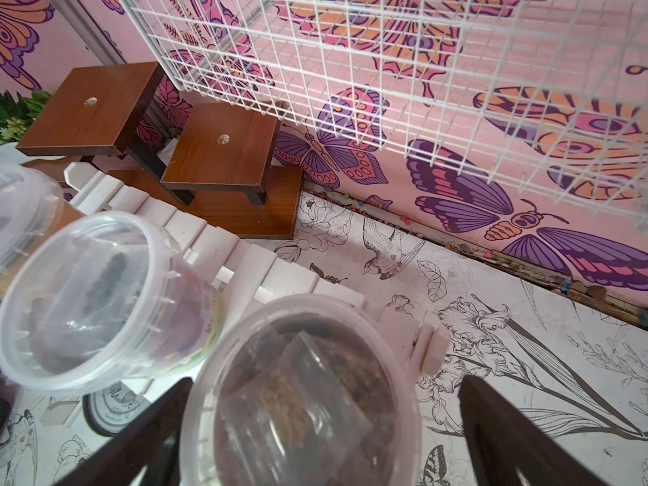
- Which of pixel column 510, row 430 and pixel column 444, row 435 is at the front, depth-wise? Answer in a sentence.
- In this photo, of pixel column 510, row 430 and pixel column 444, row 435, the one closer to the camera is pixel column 510, row 430.
- closest to cam between pixel column 174, row 409 and pixel column 470, row 258? Answer in a sentence.
- Depth-wise, of pixel column 174, row 409 and pixel column 470, row 258, the nearer is pixel column 174, row 409.
- depth check: pixel column 183, row 218 vs pixel column 514, row 258, which is farther
Answer in a sentence.
- Seen from the camera, of pixel column 183, row 218 and pixel column 514, row 258 the further one is pixel column 514, row 258.
- Along the viewing direction, how far away is pixel column 138, row 159? Answer in a sentence.
- Along the camera's viewing axis, pixel column 138, row 159 is 17.6 inches out.
